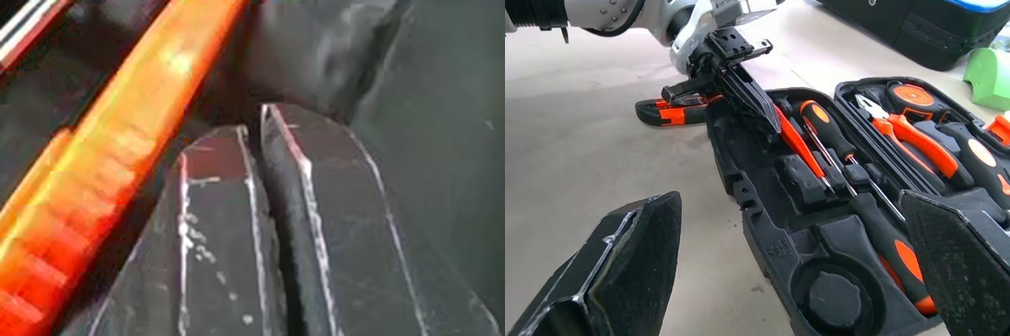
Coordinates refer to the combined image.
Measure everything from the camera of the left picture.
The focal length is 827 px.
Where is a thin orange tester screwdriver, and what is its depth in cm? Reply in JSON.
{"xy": [101, 178], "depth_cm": 10.1}
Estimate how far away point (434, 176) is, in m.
0.121
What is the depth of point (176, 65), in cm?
11.0
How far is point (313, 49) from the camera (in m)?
0.118
